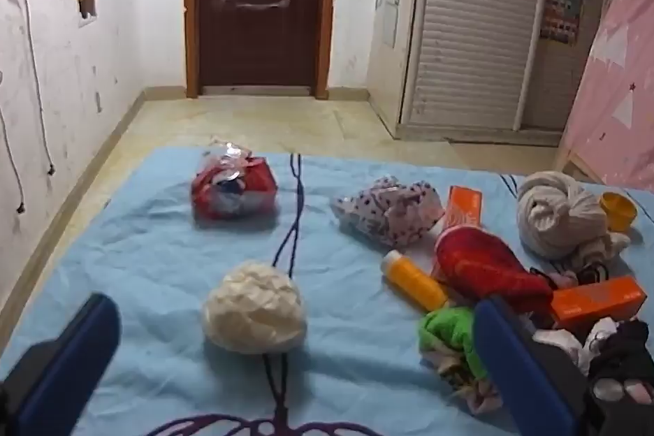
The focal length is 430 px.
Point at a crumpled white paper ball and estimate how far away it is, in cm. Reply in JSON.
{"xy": [253, 318], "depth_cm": 18.8}
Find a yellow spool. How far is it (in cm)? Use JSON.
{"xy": [412, 281], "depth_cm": 24.5}
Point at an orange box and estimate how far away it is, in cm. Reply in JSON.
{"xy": [597, 298], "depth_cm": 21.4}
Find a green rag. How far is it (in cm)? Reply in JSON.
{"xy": [448, 333], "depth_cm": 19.3}
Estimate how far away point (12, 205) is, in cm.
108.1
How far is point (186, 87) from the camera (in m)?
2.65
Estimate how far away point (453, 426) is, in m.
0.17
